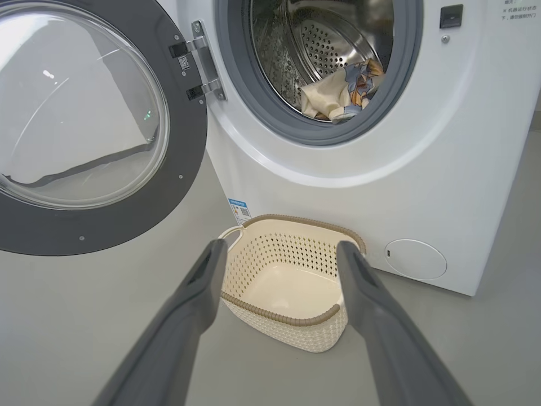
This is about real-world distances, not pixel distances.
The spot at (x=247, y=167) lies at a distance from the spot at (x=112, y=357) of about 48.4 centimeters.
Looking through the camera, the spot at (x=519, y=87) is about 26.5 centimeters away.
The Euclidean distance from the spot at (x=519, y=87) to the spot at (x=467, y=302) measures 36.9 centimeters.
The distance from the camera to the spot at (x=247, y=167) is 58.8 centimeters.
